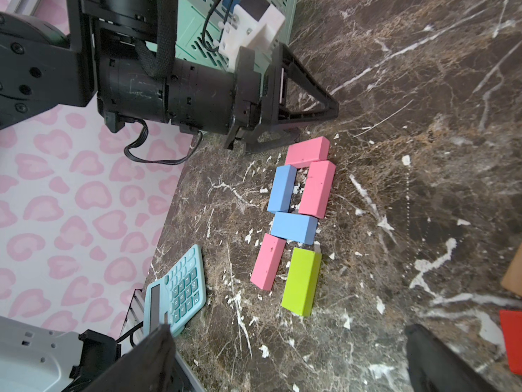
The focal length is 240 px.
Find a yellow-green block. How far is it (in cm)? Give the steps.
Location: (303, 273)
Opposite edges: (287, 278), (316, 285)
Size in the image = √((316 - 287)² + (285 - 278)²) = 30 px
Physical size ≈ 3.2 cm
Distance from the camera = focal length · physical size / size in the image = 240 · 3.2 / 30 = 25.6 cm
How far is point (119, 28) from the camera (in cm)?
18.3
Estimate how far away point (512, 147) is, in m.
0.17
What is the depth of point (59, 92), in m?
0.17
